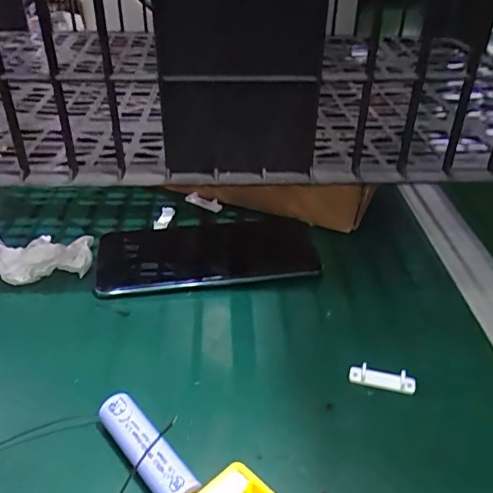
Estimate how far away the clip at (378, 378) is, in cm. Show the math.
Edge pixels: (348, 371), (416, 384)
Real span across the line of sight ≈ 4.0 cm
Span in the image = √((416 − 348)² + (384 − 371)²) = 69 px
Focal length ≈ 510 px
Distance from the camera = focal length × real span ÷ span in the image = 510 × 4.0 ÷ 69 = 29.6 cm
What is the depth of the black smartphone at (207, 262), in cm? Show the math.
Edge pixels: (95, 267), (315, 246)
Real span across the line of sight ≈ 16.8 cm
Span in the image = √((315 − 95)² + (267 − 246)²) = 221 px
Distance from the camera = focal length × real span ÷ span in the image = 510 × 16.8 ÷ 221 = 38.8 cm
